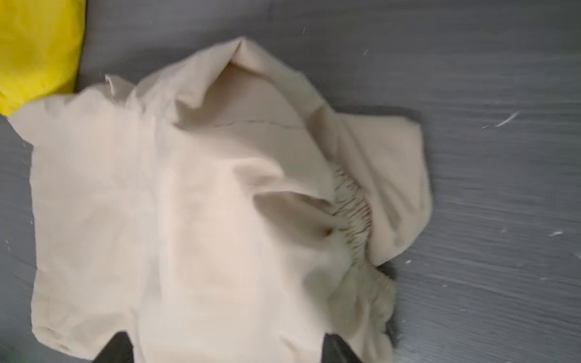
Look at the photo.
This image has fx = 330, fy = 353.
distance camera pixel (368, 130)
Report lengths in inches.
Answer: ~10.4 in.
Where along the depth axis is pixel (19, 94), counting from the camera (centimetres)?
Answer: ~33.3 cm.
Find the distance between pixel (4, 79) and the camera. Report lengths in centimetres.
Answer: ~33.0 cm.
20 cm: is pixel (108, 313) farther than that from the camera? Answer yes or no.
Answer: Yes.
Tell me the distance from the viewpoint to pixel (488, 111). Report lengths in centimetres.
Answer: ~25.1 cm.
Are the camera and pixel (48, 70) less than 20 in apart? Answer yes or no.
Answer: Yes.
